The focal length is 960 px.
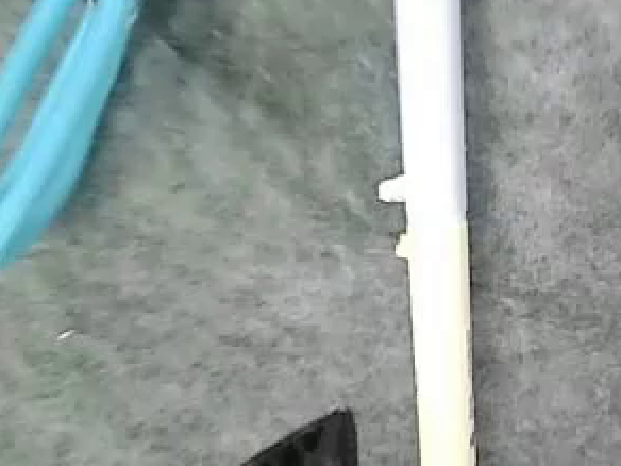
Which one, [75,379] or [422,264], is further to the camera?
[75,379]

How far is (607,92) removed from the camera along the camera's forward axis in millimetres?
187

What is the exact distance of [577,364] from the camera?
0.203 meters

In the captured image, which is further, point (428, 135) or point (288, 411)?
point (288, 411)

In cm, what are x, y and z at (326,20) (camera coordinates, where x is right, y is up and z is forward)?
(0.3, 4.1, 19.0)

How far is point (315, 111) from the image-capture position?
0.195 m

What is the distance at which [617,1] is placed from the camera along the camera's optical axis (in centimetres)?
18.2

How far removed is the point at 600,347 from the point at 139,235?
10.1cm

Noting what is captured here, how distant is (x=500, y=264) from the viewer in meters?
0.199

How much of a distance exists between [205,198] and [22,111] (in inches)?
1.52

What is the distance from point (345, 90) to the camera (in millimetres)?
193

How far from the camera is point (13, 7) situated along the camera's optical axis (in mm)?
196

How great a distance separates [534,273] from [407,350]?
0.106 feet

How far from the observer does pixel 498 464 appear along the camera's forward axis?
0.696ft

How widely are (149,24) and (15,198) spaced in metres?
0.042

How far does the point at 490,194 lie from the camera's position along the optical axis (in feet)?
0.642

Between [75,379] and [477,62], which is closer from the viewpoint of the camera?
[477,62]

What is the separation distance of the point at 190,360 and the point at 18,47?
0.237ft

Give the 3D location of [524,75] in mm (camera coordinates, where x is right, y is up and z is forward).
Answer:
(42, 31, 188)

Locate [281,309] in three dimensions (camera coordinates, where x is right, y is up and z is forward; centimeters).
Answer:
(-0.6, -1.6, 20.7)

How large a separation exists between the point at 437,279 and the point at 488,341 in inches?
0.89
